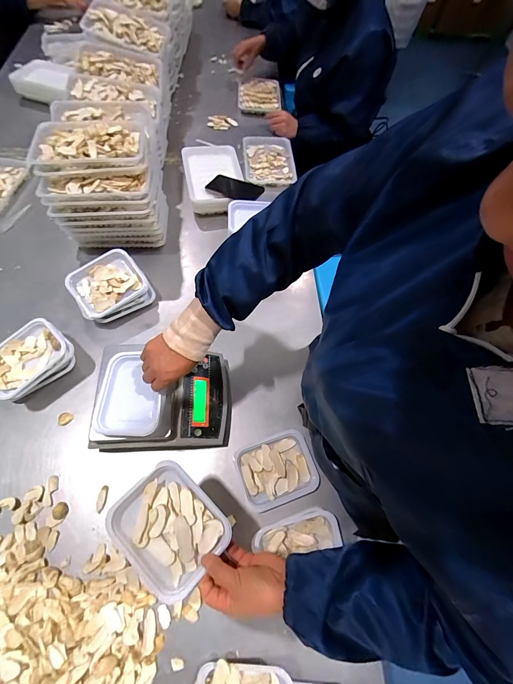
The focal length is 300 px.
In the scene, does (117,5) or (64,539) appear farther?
(117,5)

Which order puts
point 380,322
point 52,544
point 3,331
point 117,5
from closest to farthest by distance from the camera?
1. point 380,322
2. point 52,544
3. point 3,331
4. point 117,5

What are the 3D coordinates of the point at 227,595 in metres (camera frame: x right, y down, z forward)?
(-0.035, 0.311, 0.365)

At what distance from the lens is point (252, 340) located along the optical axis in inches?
27.73

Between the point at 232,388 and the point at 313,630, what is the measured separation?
41.7 cm

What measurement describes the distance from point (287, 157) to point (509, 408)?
1113 millimetres

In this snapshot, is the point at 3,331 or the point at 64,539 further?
the point at 3,331

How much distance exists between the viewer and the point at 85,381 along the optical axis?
25.12 inches

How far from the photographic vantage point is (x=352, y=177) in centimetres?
30.7

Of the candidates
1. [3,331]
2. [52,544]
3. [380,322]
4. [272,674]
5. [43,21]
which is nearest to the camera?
[380,322]

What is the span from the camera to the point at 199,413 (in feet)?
1.90

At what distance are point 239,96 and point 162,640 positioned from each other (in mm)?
1607

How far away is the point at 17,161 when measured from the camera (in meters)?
0.91

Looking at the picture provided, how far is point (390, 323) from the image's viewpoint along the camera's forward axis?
0.770 feet

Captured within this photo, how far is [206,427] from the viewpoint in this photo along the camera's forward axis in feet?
1.87

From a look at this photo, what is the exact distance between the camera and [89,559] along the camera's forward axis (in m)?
0.50

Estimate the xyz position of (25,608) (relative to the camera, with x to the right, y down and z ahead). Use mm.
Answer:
(-353, 408, 456)

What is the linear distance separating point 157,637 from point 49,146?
3.158ft

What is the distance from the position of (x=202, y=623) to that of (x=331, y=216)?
2.060 ft

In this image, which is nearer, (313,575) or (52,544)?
(313,575)

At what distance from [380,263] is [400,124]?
5.22 inches

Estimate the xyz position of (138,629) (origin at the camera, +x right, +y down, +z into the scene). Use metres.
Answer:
(-0.184, 0.447, 0.464)

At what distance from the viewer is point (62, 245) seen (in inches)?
31.54
